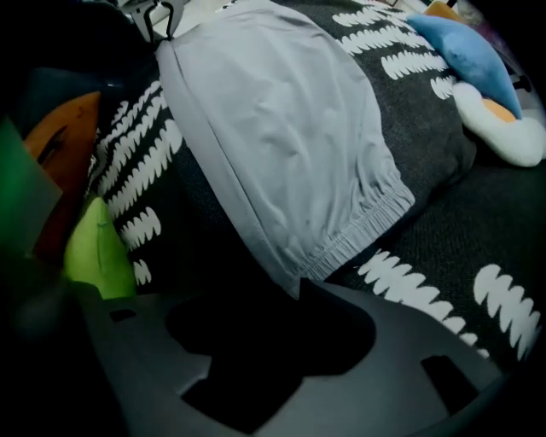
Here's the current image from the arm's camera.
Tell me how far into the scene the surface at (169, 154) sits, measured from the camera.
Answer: around 12.3cm
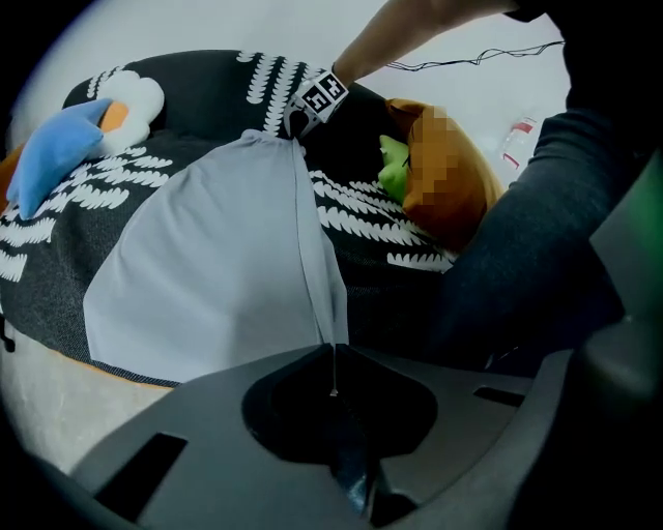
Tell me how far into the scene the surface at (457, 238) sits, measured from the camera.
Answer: around 25.2cm
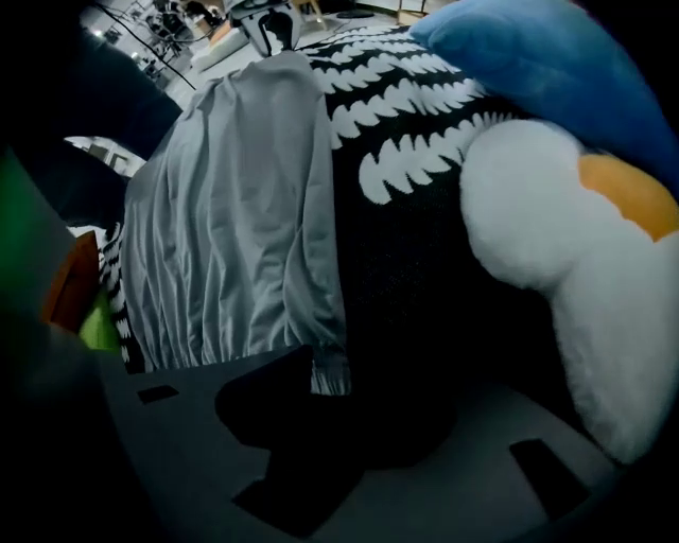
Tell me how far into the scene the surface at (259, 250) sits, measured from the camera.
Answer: around 13.0cm
